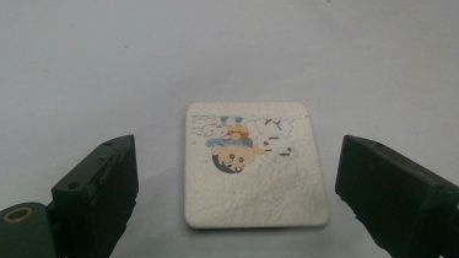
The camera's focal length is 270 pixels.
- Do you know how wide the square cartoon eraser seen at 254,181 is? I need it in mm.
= 58
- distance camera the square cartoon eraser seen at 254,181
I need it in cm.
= 11.1
